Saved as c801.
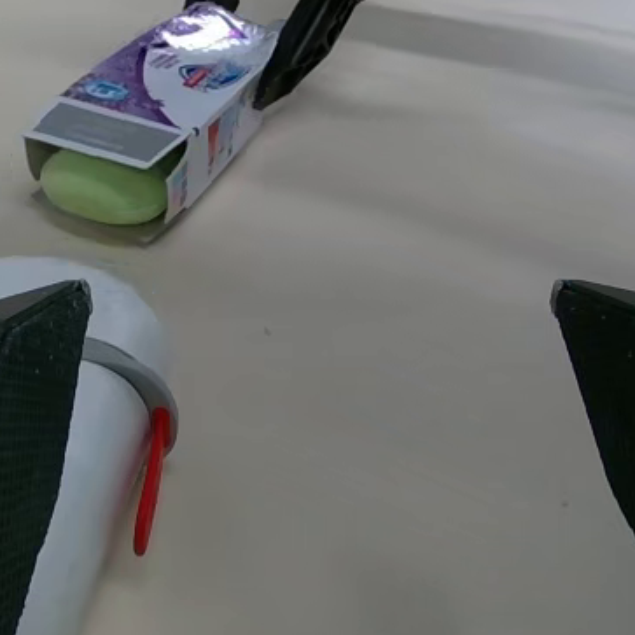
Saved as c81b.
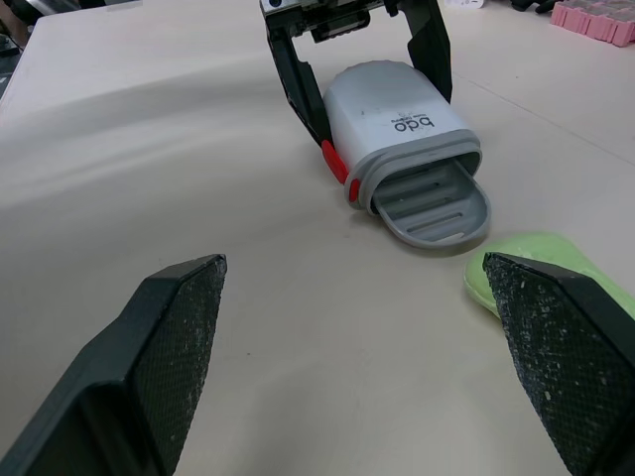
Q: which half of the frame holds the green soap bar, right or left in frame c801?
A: left
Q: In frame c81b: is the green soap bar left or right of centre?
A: right
